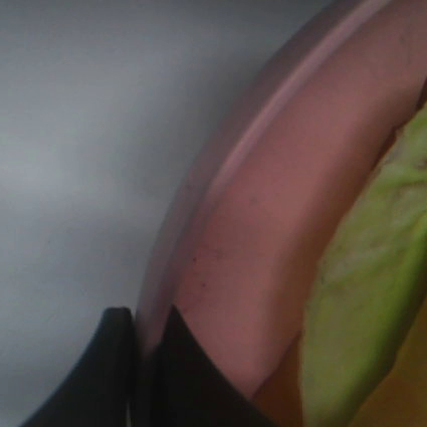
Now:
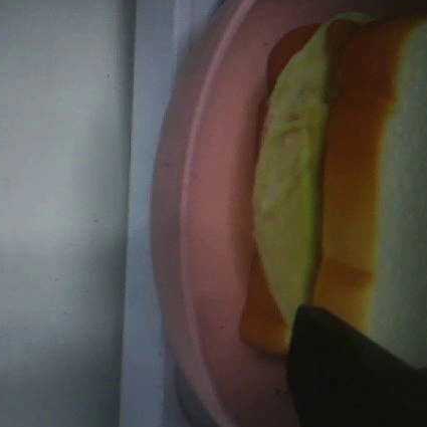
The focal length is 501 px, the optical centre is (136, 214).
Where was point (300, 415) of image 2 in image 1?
on the gripper
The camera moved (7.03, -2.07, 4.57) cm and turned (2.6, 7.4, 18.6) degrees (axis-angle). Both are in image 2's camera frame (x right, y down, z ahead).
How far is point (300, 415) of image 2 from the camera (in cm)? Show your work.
In image 1: it moves with the camera, so can't triangulate
Depth ≈ 11.5 cm
